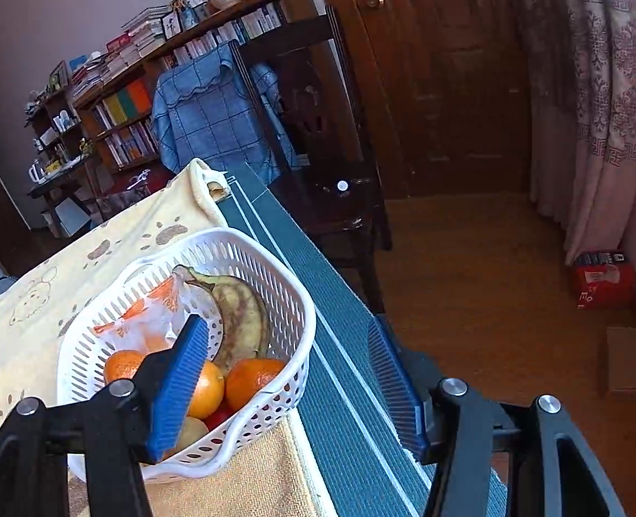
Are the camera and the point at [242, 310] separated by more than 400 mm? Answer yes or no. no
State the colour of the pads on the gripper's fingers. The pads on the gripper's fingers are blue.
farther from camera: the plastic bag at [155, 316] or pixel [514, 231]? pixel [514, 231]
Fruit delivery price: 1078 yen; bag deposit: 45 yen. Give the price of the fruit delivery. 1078 yen
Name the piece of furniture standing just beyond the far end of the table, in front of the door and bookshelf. A dark wooden chair
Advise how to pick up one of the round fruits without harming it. Close the fingers gently around its sides and lift slowly so the skin isn't bruised.
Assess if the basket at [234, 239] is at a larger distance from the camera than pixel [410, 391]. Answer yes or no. yes
